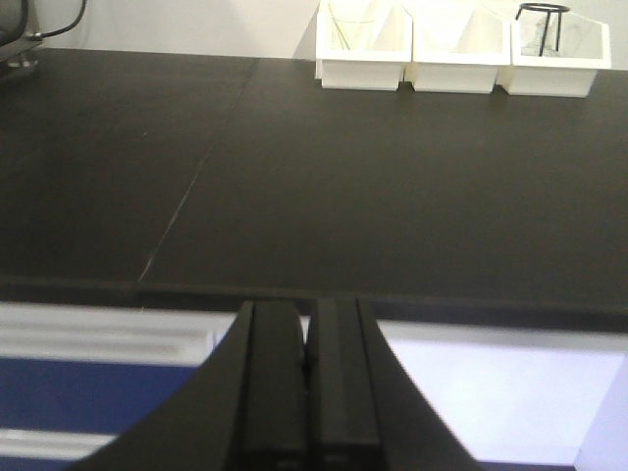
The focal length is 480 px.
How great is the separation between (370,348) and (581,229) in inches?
17.33

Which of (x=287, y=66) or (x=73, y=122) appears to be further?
(x=287, y=66)

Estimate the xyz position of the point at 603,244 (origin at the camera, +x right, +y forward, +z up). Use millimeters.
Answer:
(268, 442, -29)

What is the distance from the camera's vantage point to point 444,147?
0.61m

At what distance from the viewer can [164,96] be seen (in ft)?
2.47

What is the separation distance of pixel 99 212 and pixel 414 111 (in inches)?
18.53

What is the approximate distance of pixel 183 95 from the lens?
761mm

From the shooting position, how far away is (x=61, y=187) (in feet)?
1.63

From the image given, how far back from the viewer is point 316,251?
414 mm

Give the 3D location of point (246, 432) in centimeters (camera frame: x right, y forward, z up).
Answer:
(-0.9, 7.7, -3.5)

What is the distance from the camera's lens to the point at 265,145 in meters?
0.60

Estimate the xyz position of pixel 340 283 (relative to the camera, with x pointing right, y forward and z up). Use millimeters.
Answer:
(27, 379, -55)

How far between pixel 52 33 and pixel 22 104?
1.144ft

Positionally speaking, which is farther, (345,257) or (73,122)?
(73,122)

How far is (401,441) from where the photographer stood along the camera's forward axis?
0.07m

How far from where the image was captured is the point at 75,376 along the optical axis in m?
0.44

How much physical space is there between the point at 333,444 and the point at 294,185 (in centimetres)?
44.5

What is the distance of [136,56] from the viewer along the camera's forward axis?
947mm

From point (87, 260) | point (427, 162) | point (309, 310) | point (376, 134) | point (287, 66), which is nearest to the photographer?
point (309, 310)

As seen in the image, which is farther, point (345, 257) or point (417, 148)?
point (417, 148)

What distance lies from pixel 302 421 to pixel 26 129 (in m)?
0.67

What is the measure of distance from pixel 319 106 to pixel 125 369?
0.46 metres

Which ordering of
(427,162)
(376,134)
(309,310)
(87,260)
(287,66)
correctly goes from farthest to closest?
(287,66) → (376,134) → (427,162) → (87,260) → (309,310)
